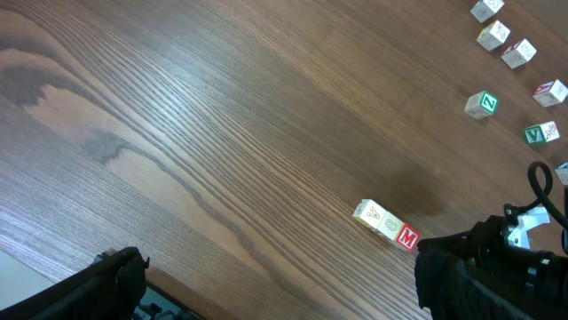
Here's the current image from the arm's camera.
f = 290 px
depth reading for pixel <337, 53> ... 18 inches
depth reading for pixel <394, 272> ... 16 inches
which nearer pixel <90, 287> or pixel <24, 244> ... Pixel <90, 287>
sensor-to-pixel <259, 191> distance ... 16 inches
